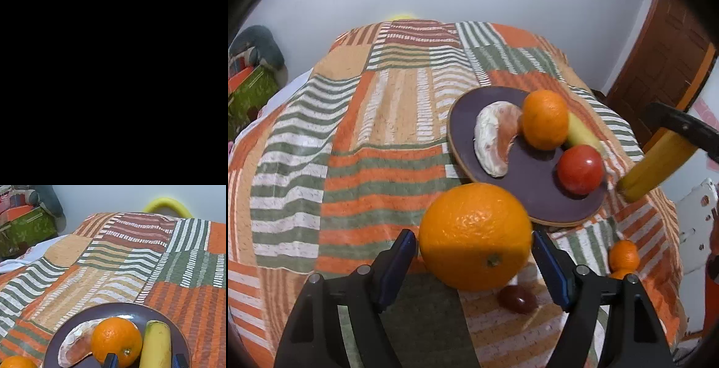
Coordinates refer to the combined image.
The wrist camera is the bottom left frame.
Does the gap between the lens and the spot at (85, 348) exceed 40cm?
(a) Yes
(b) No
b
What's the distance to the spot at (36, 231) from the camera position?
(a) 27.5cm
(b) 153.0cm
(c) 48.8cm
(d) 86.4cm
b
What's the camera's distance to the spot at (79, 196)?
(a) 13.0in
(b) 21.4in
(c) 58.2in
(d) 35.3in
c
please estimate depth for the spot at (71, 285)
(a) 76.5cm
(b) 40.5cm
b
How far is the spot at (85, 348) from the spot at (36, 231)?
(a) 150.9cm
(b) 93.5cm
a
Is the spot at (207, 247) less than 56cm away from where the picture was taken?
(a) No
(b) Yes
b
